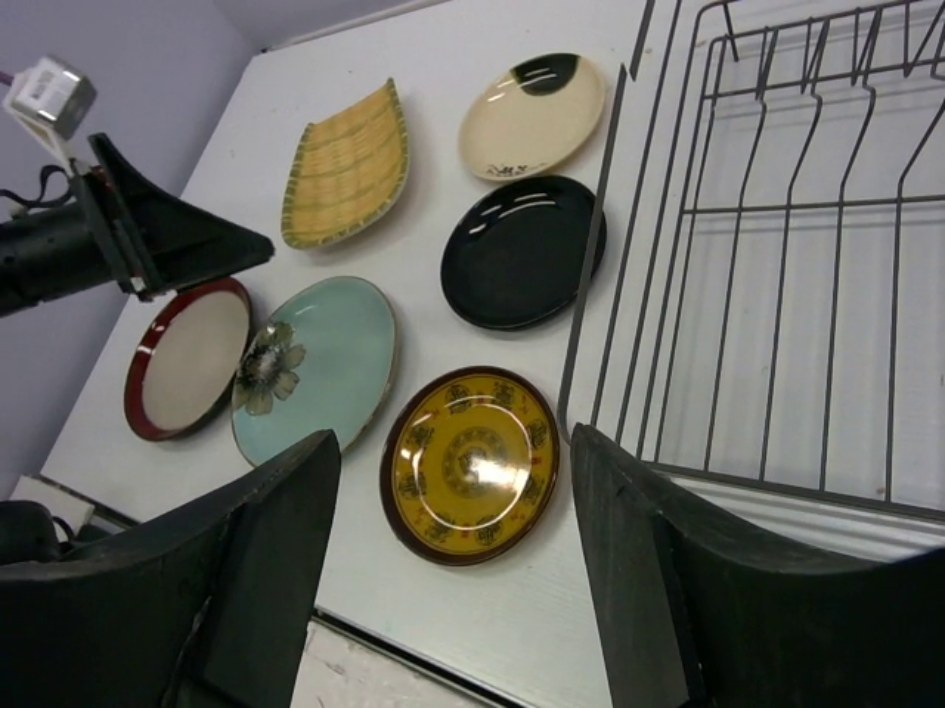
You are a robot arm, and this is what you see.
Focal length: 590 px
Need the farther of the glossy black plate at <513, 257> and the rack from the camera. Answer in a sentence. Of the two, the glossy black plate at <513, 257> and the rack, the farther is the glossy black plate.
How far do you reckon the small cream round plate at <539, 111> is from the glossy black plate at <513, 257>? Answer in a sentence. The actual distance between the small cream round plate at <539, 111> and the glossy black plate at <513, 257> is close to 16.7 centimeters.
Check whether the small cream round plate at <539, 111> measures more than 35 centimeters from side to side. no
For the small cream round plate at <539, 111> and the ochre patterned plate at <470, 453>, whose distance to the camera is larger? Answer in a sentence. Of the small cream round plate at <539, 111> and the ochre patterned plate at <470, 453>, the camera is farther from the small cream round plate.
